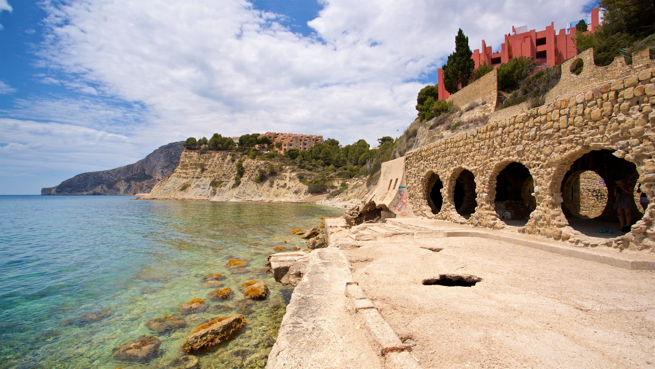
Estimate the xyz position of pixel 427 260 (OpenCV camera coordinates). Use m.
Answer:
(2.04, 1.56, 5.92)

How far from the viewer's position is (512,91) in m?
28.9

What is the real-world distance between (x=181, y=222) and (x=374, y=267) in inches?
956

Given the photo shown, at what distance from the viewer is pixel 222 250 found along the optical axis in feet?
43.5

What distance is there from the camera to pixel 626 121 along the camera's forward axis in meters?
5.76

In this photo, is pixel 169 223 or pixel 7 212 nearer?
pixel 169 223

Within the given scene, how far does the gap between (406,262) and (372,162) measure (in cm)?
5214

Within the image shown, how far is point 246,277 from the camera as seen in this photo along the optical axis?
9219 mm

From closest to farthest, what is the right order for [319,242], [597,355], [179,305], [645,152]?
1. [597,355]
2. [645,152]
3. [179,305]
4. [319,242]

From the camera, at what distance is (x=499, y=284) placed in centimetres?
452

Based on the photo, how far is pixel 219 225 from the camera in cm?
2292

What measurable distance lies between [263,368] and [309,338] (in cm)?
217

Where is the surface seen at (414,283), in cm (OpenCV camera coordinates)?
(140, 158, 464)

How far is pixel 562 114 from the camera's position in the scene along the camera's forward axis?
711 centimetres

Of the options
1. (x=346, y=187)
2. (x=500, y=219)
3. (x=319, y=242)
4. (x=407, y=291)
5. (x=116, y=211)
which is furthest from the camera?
(x=346, y=187)

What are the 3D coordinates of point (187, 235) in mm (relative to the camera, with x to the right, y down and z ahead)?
(-8685, 3171, 18000)

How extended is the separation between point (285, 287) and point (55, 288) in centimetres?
707

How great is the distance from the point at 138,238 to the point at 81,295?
10.2 m

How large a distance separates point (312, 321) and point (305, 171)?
6554cm

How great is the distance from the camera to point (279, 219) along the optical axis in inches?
1038

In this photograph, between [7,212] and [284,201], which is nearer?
[7,212]

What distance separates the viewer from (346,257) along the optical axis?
253 inches

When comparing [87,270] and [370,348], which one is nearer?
[370,348]
